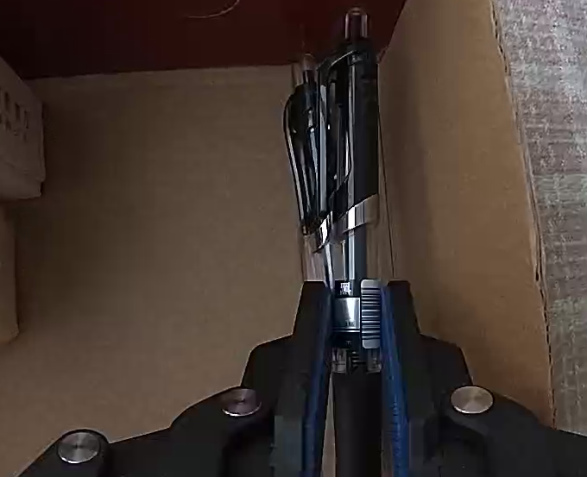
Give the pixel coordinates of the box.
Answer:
(519, 126)

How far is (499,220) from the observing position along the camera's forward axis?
0.314 ft

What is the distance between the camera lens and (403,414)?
0.261 feet

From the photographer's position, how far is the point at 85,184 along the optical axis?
17.2 centimetres

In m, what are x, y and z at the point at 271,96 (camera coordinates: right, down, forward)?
(-0.008, -0.049, 0.179)

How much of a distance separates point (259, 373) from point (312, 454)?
19mm

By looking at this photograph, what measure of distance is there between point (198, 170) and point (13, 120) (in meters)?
0.064

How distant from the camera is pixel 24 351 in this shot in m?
0.163

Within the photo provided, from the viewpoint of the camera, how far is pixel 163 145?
0.175m

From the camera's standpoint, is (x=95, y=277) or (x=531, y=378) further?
(x=95, y=277)

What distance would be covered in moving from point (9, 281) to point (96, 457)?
0.361 ft

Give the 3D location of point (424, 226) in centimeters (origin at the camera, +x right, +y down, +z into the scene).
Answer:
(3.5, -0.3, 13.9)

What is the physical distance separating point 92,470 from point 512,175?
0.085 m

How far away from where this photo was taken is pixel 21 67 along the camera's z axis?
16.6 centimetres

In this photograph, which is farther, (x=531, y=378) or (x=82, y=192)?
(x=82, y=192)

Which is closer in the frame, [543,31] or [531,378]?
[531,378]

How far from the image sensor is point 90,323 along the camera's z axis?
0.166 metres

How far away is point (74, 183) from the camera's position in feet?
0.563
